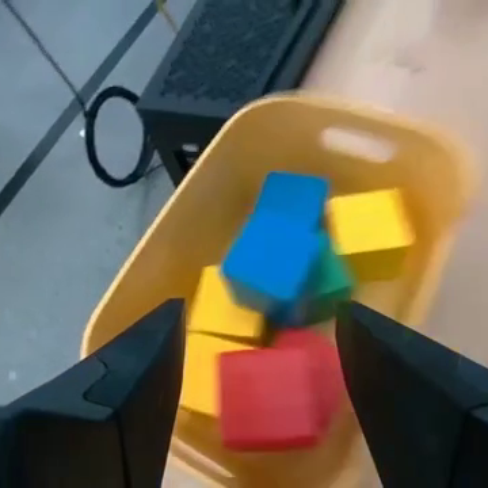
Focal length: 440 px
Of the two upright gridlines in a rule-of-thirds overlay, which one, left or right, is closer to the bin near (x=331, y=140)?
right

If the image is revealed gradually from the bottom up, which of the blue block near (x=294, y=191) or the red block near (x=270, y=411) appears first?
the red block

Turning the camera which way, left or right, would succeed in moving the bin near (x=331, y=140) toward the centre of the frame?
right

